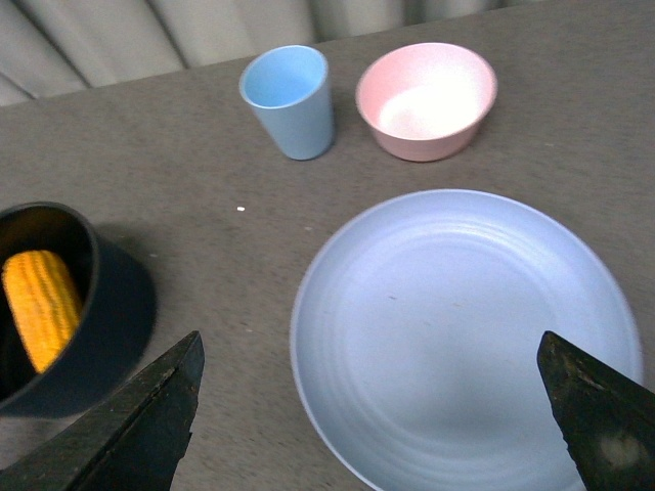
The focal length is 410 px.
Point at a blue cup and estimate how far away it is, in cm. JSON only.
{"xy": [285, 82], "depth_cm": 38.2}
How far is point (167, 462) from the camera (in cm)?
8.3
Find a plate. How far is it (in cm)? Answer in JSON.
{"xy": [426, 306], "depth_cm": 30.3}
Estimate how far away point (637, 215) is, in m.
0.312
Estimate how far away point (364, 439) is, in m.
0.268
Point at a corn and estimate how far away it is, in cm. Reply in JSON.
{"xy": [37, 281], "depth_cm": 34.9}
